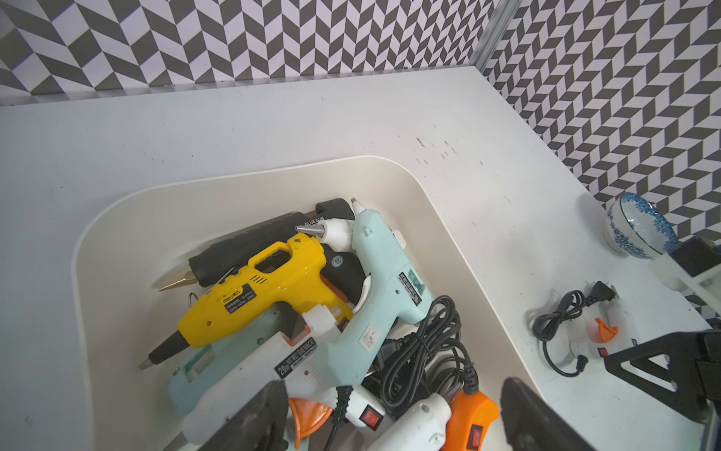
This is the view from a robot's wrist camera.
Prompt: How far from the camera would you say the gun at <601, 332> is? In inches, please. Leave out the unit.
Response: 13.1

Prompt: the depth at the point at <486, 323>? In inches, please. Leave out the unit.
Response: 8.8

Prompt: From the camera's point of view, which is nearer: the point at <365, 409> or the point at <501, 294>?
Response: point at <365, 409>

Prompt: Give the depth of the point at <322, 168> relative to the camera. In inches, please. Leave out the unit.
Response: 9.6

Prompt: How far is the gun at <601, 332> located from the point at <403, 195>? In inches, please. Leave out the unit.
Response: 12.4

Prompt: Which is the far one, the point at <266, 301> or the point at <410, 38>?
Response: point at <410, 38>

